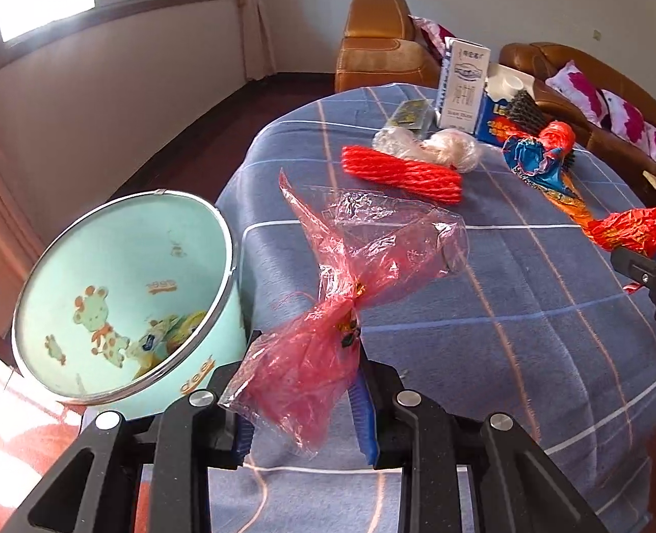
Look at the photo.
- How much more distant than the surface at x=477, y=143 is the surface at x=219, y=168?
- 118.8 cm.
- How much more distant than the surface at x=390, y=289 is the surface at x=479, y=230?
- 12.4 cm.
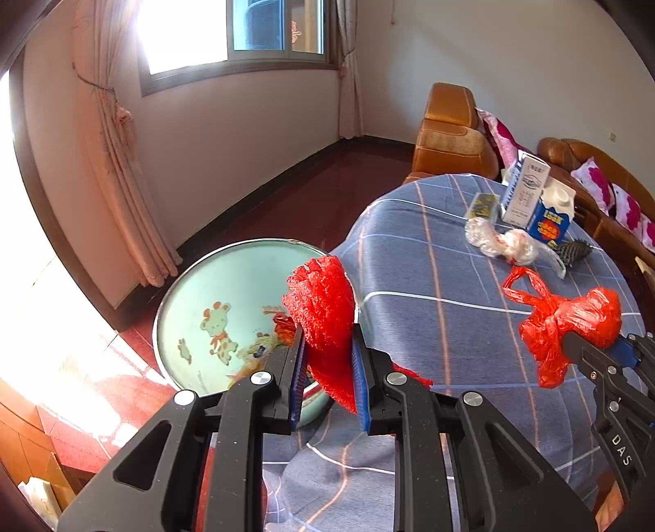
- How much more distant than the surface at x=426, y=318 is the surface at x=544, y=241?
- 10.6 cm.
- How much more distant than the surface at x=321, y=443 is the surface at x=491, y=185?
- 21.5 cm.
